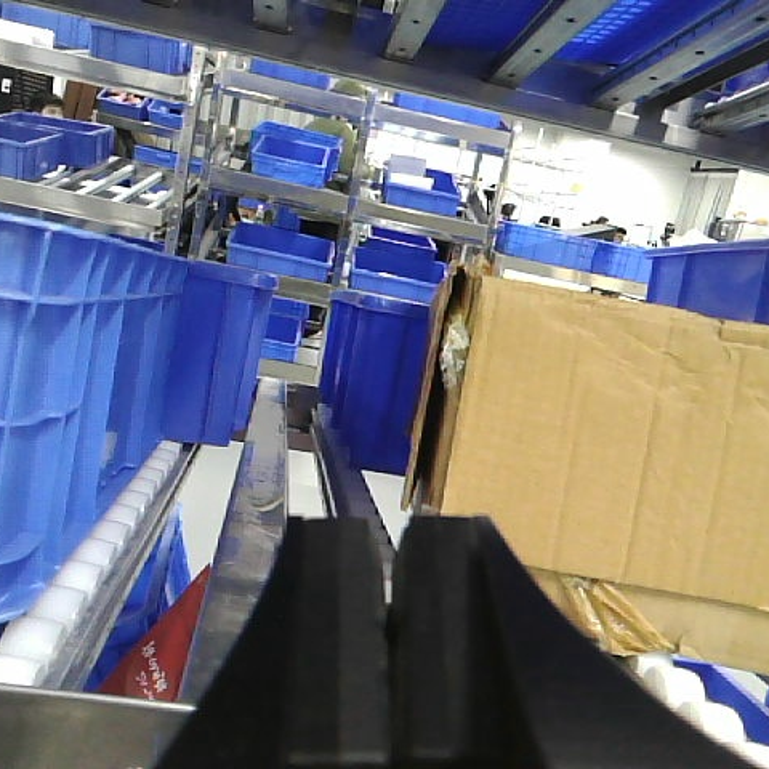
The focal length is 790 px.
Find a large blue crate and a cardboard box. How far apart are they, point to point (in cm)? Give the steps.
Large blue crate: at (21, 417), depth ≈ 31.0 cm
Cardboard box: at (676, 465), depth ≈ 43.3 cm
Gap across the image ≈ 30.1 cm
Depth gap = 43.3 - 31.0 = 12.3 cm
Distance = √(gap across the image² + depth gap²) = √(30.1² + 12.3²) = 32.5 cm
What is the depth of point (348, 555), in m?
0.101
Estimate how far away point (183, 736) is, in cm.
7.1
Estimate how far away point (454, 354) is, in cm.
43.2
